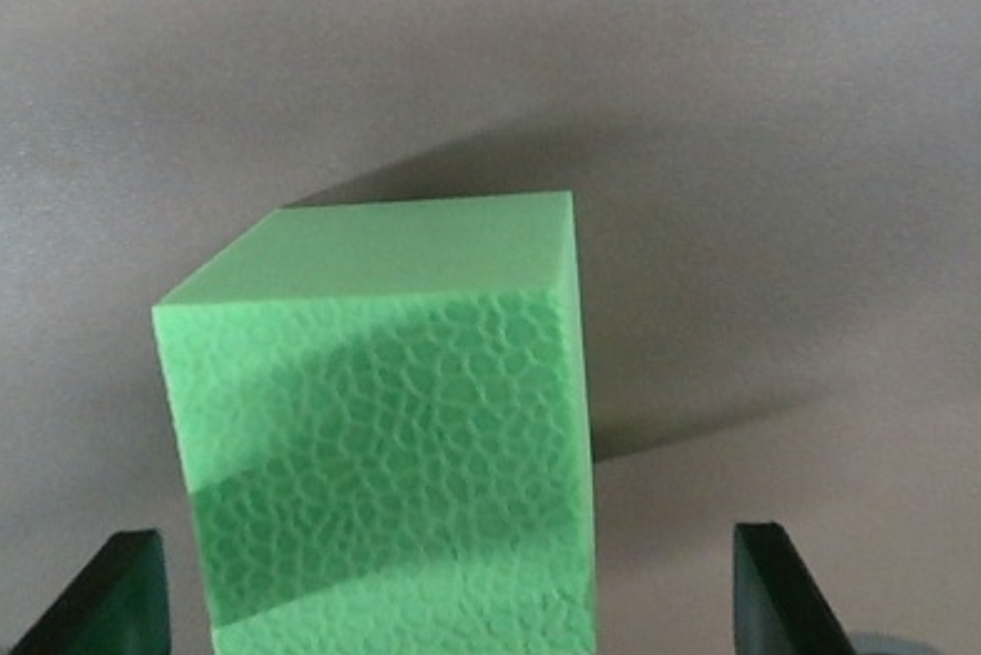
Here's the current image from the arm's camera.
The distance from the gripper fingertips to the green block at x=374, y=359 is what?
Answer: Around 45 millimeters
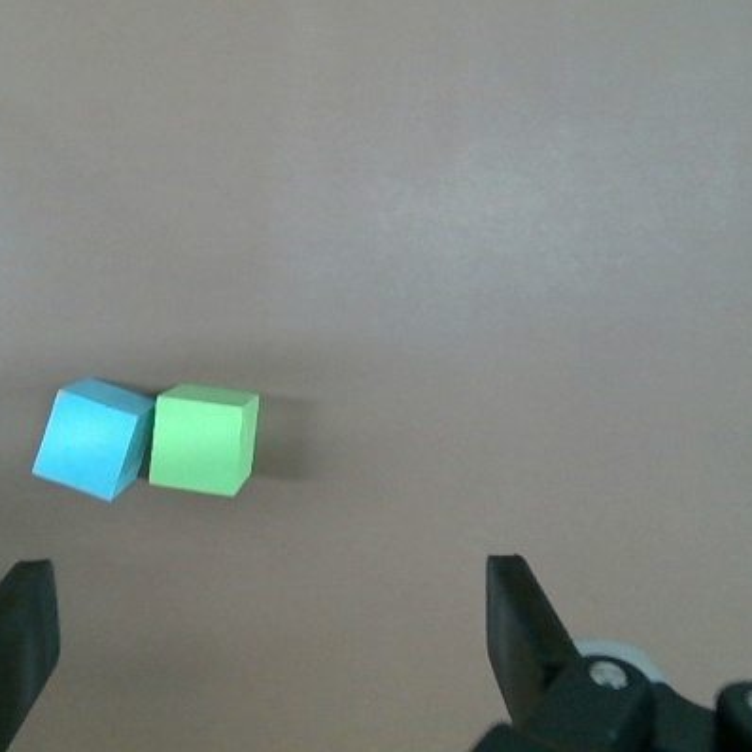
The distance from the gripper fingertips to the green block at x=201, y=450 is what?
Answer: Around 331 millimeters
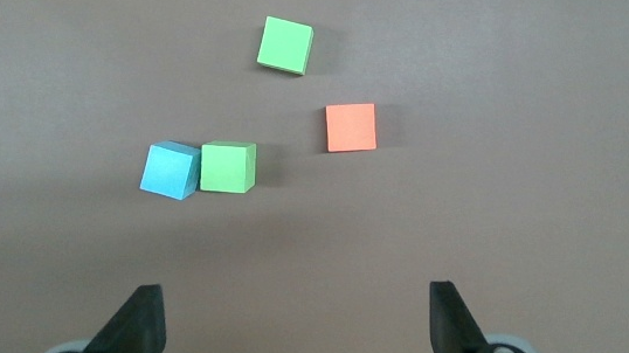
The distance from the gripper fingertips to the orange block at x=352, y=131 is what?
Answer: Around 427 millimeters
